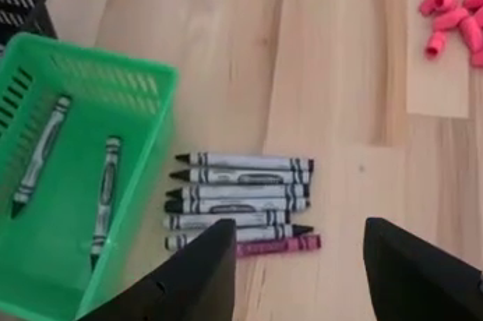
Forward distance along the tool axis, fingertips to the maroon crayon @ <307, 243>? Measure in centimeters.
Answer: Something like 14.4 cm.
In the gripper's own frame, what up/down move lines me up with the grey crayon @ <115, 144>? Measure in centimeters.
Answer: Move the gripper 4.3 cm down.
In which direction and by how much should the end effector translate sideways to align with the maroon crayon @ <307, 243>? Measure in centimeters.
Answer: 1.8 cm to the right, more or less.
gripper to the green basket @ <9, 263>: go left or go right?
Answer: Left for the green basket @ <9, 263>.
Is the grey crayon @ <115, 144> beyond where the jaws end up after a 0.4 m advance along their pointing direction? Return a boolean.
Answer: false
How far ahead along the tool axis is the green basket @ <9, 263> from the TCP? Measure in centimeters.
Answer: The green basket @ <9, 263> is 14.6 cm ahead.
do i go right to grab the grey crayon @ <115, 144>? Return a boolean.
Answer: false
